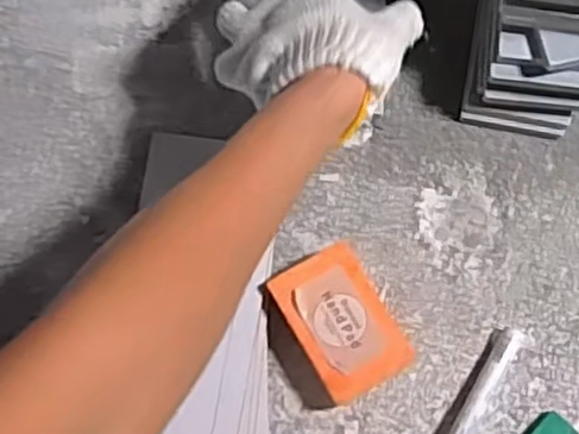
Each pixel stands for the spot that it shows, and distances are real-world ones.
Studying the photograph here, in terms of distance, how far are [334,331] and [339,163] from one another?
128 mm

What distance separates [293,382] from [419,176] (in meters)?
0.170

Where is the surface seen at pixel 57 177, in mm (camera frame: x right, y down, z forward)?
(-162, -27, 576)

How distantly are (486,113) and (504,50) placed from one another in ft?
0.223

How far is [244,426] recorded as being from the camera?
500 mm

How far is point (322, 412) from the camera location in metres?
0.513

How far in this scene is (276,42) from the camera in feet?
1.408

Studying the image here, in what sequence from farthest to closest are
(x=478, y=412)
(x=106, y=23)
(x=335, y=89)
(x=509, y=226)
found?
(x=106, y=23)
(x=509, y=226)
(x=478, y=412)
(x=335, y=89)

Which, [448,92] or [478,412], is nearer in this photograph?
[478,412]

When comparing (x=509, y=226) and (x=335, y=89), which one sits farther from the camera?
(x=509, y=226)

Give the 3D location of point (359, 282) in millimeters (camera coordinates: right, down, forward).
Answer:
(46, 43, 501)

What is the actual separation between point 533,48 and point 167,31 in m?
0.274

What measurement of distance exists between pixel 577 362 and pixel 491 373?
63 mm

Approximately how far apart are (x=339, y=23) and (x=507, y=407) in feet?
0.900

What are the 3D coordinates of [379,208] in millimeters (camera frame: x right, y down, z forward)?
(65, -6, 548)

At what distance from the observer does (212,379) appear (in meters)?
0.504

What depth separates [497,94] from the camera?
0.521 meters

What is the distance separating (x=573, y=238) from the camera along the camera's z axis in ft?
1.752

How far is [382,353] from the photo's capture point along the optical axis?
495 mm

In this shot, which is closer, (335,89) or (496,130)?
(335,89)

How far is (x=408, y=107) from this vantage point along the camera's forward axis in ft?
1.847

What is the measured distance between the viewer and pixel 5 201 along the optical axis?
0.577 metres

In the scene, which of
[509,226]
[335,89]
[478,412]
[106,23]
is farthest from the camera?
[106,23]
